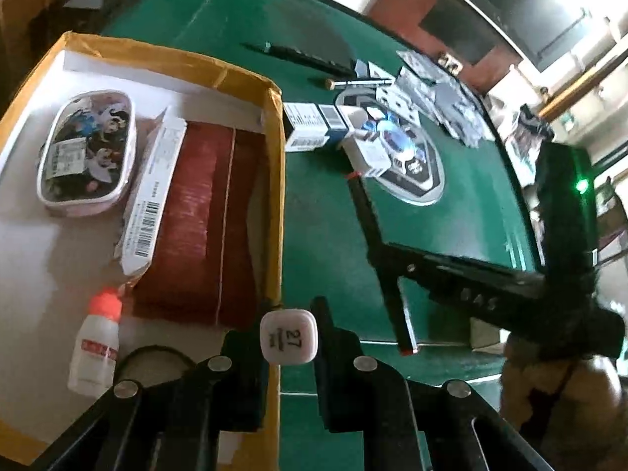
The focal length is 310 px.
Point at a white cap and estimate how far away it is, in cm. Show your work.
Location: (289, 337)
Opposite edges: (259, 337), (318, 337)
Size in pixels = 318 - 259 = 59 px
Real size ≈ 1.6 cm
Depth = focal length * real size / size in pixels = 310 * 1.6 / 59 = 8.4 cm
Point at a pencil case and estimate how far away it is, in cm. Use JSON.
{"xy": [86, 152], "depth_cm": 17.1}
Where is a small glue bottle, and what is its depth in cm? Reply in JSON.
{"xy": [96, 347], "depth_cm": 13.9}
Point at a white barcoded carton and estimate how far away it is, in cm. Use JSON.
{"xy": [153, 197], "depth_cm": 18.6}
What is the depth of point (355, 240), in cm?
28.7
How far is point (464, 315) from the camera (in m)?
0.31
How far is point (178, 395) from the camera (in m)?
0.06
